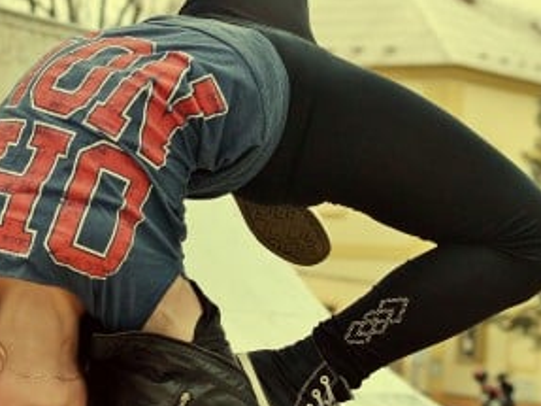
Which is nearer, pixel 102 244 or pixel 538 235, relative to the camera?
pixel 102 244

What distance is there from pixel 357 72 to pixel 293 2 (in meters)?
0.34

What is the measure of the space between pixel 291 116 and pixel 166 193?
0.42 meters

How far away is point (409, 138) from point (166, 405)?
0.78 metres

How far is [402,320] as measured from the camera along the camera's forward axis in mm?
2894

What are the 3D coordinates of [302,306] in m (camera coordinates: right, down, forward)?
(0.24, 0.77, 9.85)

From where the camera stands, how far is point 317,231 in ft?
10.6

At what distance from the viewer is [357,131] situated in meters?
2.78

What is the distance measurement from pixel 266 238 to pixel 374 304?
0.48m

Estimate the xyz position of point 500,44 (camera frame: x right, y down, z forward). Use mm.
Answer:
(5902, -4062, 34780)

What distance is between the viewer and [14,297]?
2393 mm

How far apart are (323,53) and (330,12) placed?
107 feet

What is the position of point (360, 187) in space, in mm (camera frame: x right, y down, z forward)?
(189, -31, 2803)

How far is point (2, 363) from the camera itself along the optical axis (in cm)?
239

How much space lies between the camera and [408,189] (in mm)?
2796

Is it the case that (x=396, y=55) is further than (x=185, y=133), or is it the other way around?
(x=396, y=55)

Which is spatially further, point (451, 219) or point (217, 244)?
point (217, 244)

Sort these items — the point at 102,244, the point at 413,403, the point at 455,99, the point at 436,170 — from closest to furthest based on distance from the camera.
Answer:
the point at 102,244 < the point at 436,170 < the point at 413,403 < the point at 455,99

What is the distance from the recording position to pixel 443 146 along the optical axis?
2794 millimetres

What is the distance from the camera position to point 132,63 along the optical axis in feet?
8.28

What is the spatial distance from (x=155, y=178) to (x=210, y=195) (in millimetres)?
294

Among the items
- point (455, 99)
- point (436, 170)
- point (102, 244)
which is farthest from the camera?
point (455, 99)

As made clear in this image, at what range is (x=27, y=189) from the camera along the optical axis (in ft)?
7.74
